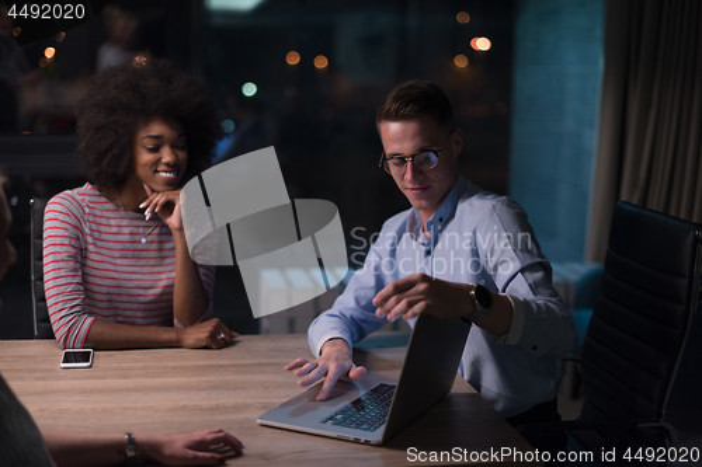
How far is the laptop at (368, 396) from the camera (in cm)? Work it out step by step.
Opposite edges: (296, 431), (468, 324)
Actual span ≈ 36.9 cm
Span in pixels = √((468 - 296)² + (431 - 324)²) = 203 px
Focal length ≈ 630 px
Depth = focal length · actual span / span in pixels = 630 · 36.9 / 203 = 114.5 cm
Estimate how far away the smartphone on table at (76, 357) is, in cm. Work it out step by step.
Opposite edges: (61, 358), (93, 358)
Actual span ≈ 7.5 cm
Span in pixels = 93 - 61 = 32 px
Depth = focal length · actual span / span in pixels = 630 · 7.5 / 32 = 147.7 cm
